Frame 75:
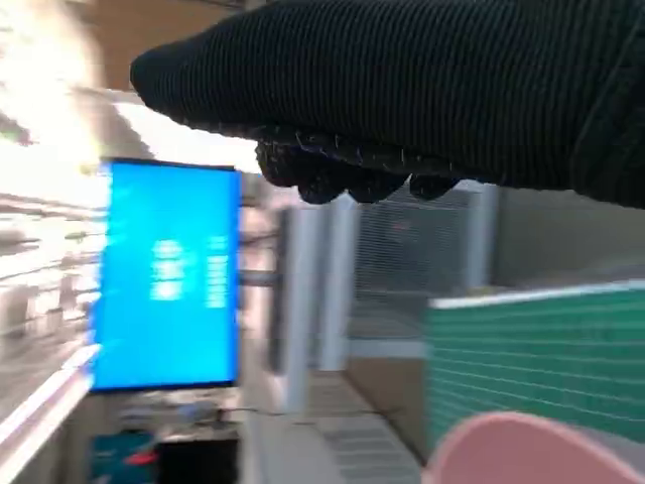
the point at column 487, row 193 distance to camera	0.732 m
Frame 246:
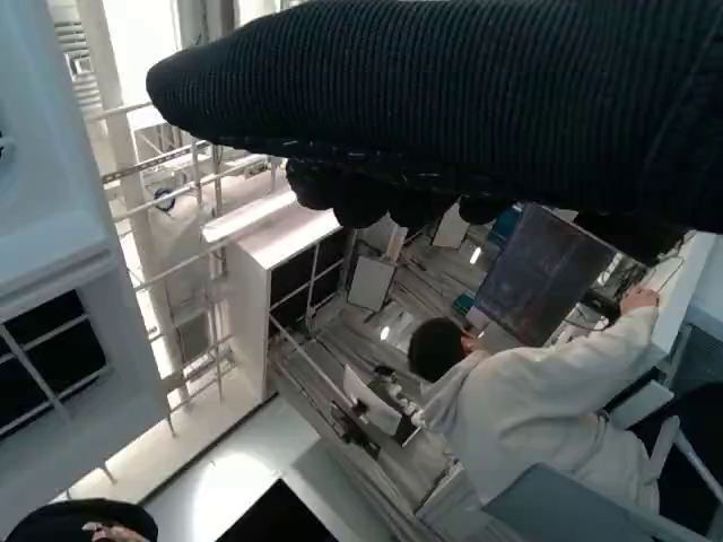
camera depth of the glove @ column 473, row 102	0.060 m
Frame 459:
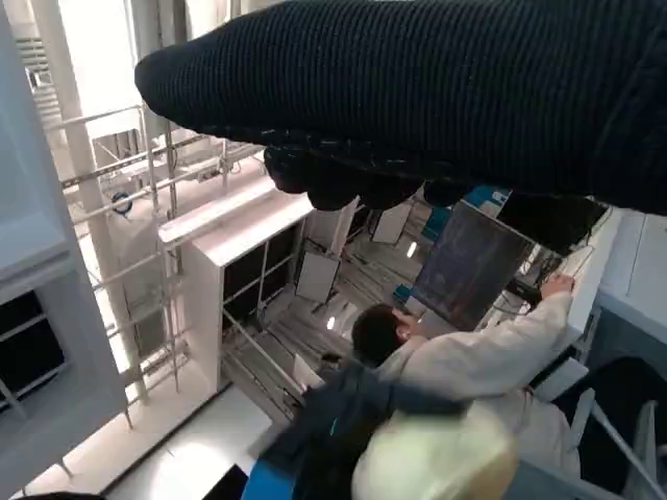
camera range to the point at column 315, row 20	0.063 m
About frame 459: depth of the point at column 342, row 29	0.061 m
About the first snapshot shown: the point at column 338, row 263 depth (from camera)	0.629 m
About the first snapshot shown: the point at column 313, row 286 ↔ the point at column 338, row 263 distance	0.052 m
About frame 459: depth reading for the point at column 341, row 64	0.061 m
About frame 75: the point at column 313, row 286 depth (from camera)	0.628 m
